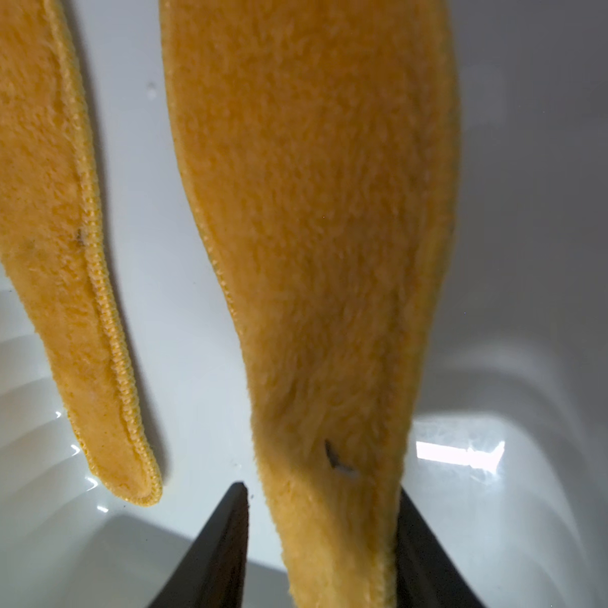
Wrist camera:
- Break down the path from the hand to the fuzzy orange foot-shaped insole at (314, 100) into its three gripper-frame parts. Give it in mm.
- Right 0 mm, up 92 mm, forward 25 mm
